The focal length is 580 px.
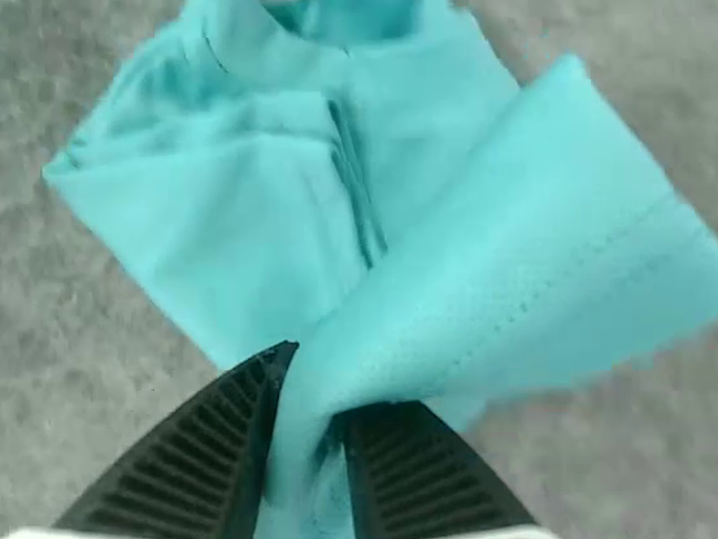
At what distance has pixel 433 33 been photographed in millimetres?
164

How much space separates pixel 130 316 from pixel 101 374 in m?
0.026

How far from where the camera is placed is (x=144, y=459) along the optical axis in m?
0.092

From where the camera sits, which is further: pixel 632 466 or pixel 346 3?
pixel 632 466

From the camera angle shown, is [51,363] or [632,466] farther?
[632,466]

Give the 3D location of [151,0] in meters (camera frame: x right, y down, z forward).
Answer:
(-0.061, -0.080, 0.173)

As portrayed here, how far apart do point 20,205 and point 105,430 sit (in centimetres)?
8.9

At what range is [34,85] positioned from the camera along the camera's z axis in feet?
0.588

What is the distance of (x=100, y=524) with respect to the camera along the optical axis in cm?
7.9

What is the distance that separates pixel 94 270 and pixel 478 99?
0.138 metres

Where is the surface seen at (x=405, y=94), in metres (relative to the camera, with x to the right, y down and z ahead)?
(0.013, -0.051, 0.169)

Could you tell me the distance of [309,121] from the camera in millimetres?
164

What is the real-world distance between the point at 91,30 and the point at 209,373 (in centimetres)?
12.0

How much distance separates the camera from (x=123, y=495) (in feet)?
0.278

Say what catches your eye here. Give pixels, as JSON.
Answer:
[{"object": "teal shirt", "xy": [471, 292]}]

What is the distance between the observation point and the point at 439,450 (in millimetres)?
98

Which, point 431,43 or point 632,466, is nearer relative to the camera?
point 431,43

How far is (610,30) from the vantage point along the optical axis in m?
0.185
